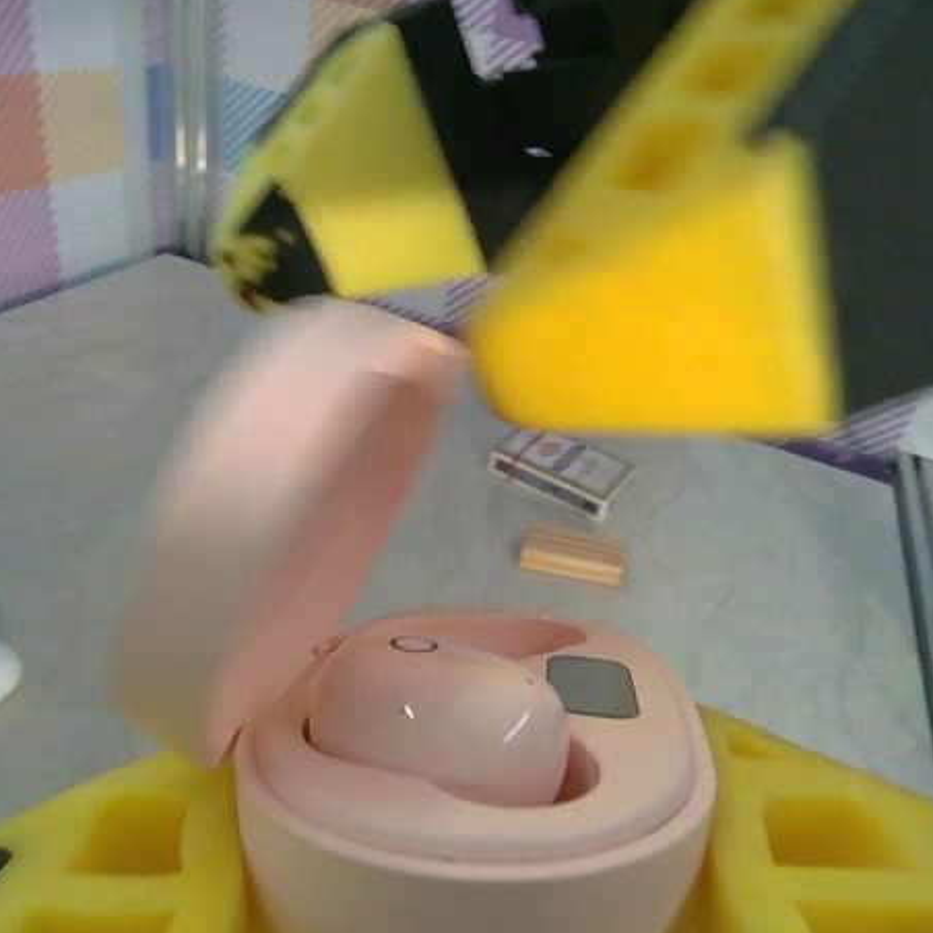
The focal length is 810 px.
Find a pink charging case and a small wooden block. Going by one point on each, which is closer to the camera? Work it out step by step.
Pink charging case: at (296, 463), depth ≈ 5.3 cm
Small wooden block: at (558, 552), depth ≈ 48.1 cm
Compare the depths: 5.3 < 48.1
Closer: pink charging case
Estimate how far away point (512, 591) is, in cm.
46.5
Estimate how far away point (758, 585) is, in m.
0.509
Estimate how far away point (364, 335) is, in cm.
6.2
